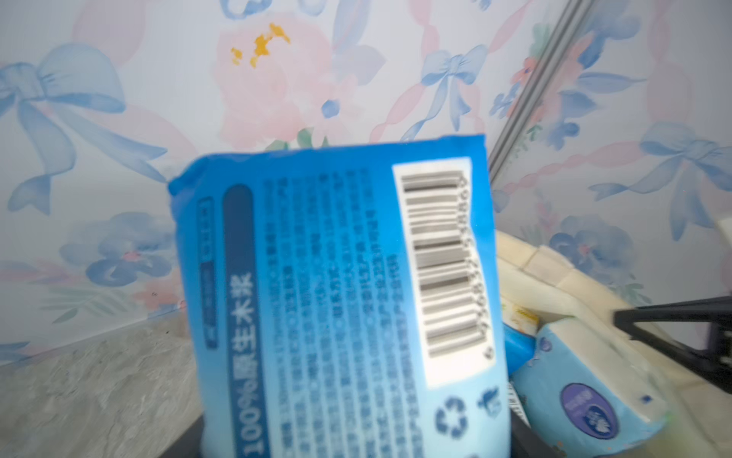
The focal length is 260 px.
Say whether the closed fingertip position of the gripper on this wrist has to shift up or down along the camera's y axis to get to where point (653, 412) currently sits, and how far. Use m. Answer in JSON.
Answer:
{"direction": "down", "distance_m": 0.103}

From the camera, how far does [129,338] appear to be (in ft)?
1.454

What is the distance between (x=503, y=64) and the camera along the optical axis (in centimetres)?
50.8

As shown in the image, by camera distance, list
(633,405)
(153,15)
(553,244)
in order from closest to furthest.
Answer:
(633,405) → (153,15) → (553,244)

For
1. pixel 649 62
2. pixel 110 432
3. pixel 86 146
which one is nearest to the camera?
pixel 86 146

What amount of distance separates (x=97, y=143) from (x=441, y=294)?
1.378 feet

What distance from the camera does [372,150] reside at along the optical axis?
0.060m

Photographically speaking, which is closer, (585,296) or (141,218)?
(585,296)

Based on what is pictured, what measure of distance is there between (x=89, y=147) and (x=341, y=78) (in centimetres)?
32.5

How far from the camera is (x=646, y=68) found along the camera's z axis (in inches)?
17.10

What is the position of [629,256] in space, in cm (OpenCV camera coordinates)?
(53.3, 4.2, 50.7)

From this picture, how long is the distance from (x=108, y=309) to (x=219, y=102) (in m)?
0.385

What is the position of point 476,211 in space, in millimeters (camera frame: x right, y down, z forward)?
(28, -5, 62)

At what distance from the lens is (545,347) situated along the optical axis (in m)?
0.291

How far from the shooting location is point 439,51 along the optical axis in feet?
1.406

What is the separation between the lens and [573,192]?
56.7 cm

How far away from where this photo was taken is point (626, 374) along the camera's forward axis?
0.254 meters

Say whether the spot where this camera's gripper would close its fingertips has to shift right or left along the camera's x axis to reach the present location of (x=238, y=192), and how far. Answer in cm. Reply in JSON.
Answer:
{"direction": "left", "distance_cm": 2.7}

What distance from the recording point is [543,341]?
0.961ft

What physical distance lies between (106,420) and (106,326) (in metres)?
0.151

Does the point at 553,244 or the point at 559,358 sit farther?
the point at 553,244

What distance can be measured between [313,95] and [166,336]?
1.512 feet

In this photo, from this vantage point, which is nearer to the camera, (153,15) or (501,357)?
(501,357)

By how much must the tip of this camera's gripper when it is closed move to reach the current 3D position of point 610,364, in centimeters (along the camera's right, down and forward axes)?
(25.4, 7.4, 16.5)

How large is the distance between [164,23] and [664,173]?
2.493 ft

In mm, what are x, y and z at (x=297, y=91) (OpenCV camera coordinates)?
(-91, -189, 367)

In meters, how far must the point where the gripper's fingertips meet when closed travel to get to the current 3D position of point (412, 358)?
0.049
